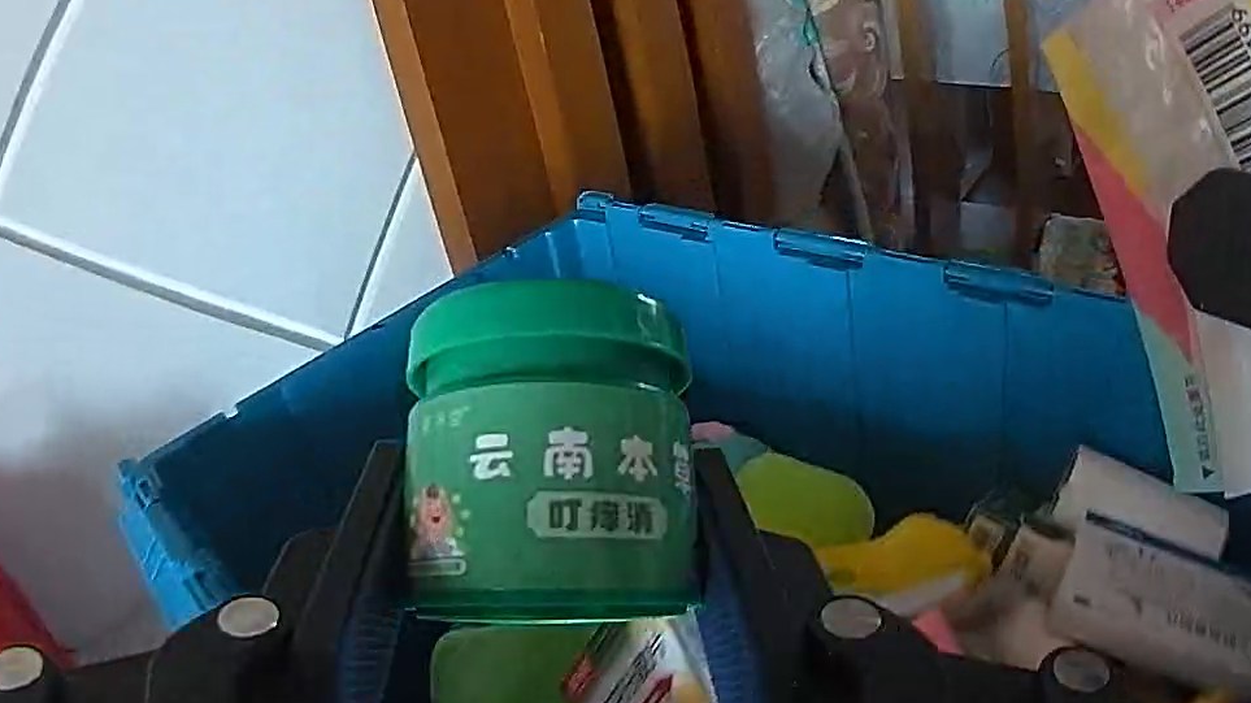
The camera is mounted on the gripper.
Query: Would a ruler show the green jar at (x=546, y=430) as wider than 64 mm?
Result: No
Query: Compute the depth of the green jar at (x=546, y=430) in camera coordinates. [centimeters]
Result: 9.2
